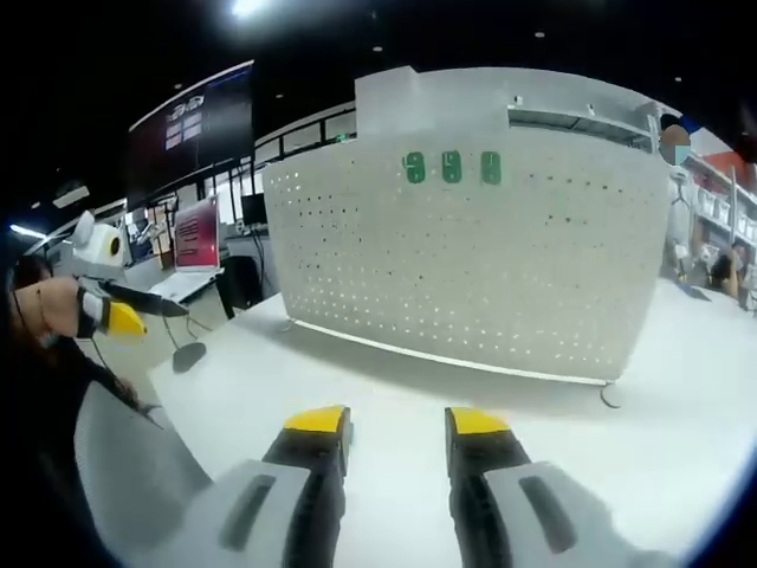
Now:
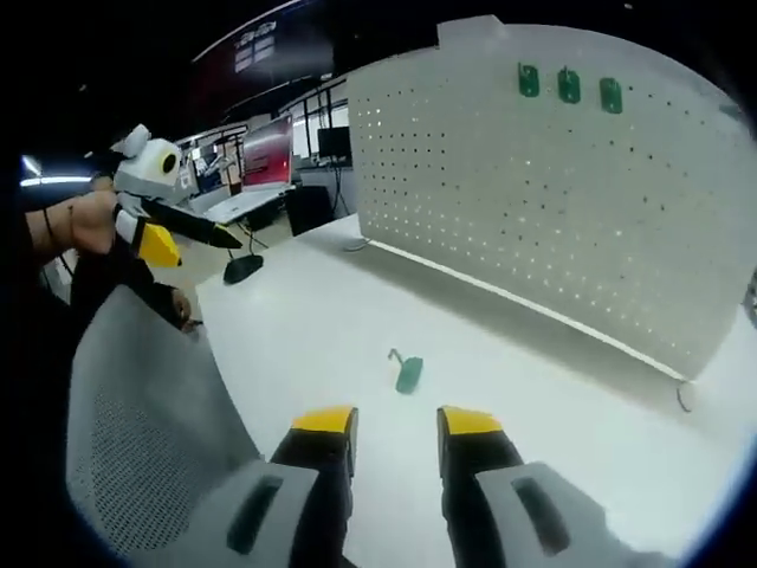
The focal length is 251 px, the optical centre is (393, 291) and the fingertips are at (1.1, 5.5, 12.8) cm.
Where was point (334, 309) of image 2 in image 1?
[275, 390]
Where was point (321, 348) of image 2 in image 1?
[271, 424]
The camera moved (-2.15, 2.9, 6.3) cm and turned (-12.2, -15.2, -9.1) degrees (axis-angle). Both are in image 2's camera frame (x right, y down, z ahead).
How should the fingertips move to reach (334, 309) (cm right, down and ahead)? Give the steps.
Match in image 1: (275, 390)
Lens distortion: too large to triangulate
Depth ~ 36.1 cm
Right of the camera ~ -8.7 cm
Down from the camera ~ 2.7 cm
Offset = (right, down, depth) - fingertips = (-8.7, 2.7, 36.1) - (1.1, 5.5, 12.8) = (-9.8, -2.8, 23.3) cm
Is that point where the fingertips would close? no
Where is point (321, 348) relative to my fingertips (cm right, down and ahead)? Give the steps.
Match in image 1: (271, 424)
Lens distortion: too large to triangulate
Depth ~ 29.7 cm
Right of the camera ~ -8.9 cm
Down from the camera ~ 7.1 cm
Offset = (right, down, depth) - fingertips = (-8.9, 7.1, 29.7) - (1.1, 5.5, 12.8) = (-10.0, 1.6, 16.9) cm
Is that point where the fingertips would close? no
